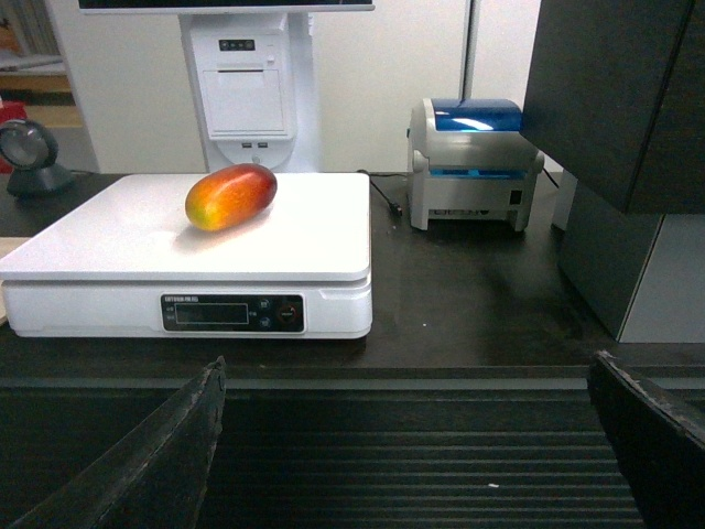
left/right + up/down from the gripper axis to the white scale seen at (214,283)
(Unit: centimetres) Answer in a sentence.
To center the white scale seen at (214,283) on the tool axis, the gripper moves 14.3 cm to the left and 13.8 cm down.
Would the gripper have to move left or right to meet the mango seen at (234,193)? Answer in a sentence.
The mango seen at (234,193) lies to the gripper's left.
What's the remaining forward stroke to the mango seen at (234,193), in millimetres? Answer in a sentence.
Depth-wise, along the approach, the mango seen at (234,193) lies in front of the fingers by 347 mm.
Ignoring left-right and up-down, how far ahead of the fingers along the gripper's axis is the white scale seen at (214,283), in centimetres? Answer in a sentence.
For the fingertips to be even with the white scale seen at (214,283), the arm must advance 26.3 cm.
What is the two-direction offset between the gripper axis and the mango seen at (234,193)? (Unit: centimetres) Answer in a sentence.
To line the gripper up with the mango seen at (234,193) in its own frame, it should move 13.9 cm to the left and 8.3 cm down.
